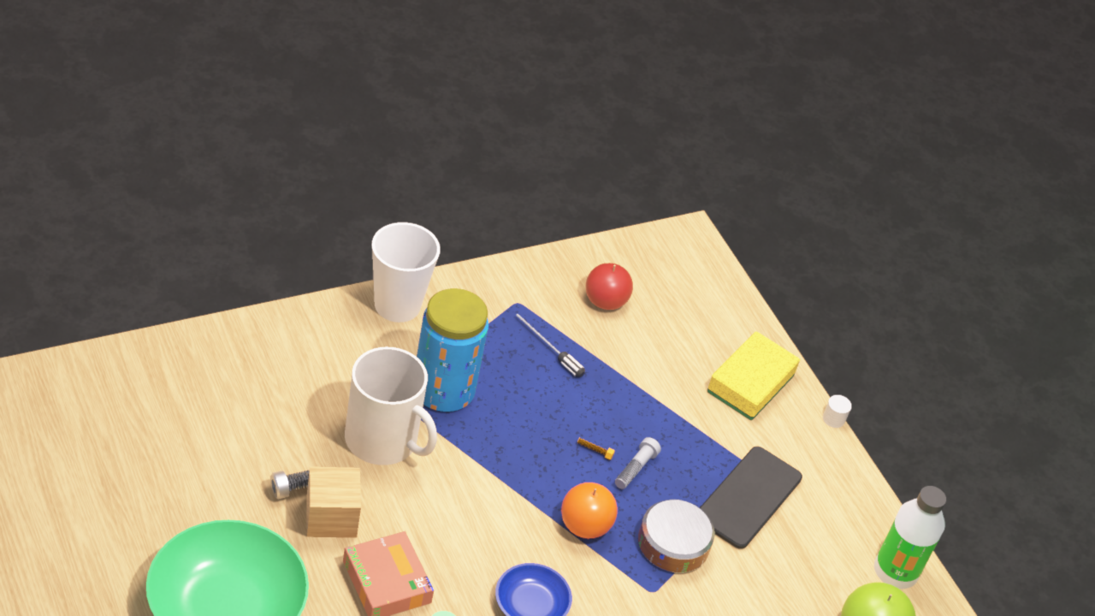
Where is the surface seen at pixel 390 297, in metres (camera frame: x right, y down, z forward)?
(-0.194, -0.013, 2.319)

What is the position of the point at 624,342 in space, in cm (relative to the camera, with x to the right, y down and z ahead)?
(9.8, 4.4, 239.5)

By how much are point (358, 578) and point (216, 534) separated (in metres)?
0.163

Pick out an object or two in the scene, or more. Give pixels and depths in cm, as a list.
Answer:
- box [387, 575]: 206.2 cm
- mug [384, 421]: 214.1 cm

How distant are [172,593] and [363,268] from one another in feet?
5.120

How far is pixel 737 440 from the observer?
7.586ft

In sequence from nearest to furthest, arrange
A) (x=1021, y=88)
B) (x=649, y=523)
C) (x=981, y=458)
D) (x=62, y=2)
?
1. (x=649, y=523)
2. (x=981, y=458)
3. (x=62, y=2)
4. (x=1021, y=88)

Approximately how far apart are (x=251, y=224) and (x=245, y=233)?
1.03 inches

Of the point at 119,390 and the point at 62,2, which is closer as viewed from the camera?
the point at 119,390

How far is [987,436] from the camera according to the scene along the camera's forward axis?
137.41 inches

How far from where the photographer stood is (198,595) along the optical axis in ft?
6.672

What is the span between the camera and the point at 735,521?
2.213m

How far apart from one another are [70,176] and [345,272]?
1.847 ft

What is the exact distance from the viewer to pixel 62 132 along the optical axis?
143.95 inches

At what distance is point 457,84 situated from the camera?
3.940 metres

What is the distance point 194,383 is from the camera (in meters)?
2.238

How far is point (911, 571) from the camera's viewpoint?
7.120 feet

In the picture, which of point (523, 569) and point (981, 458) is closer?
point (523, 569)
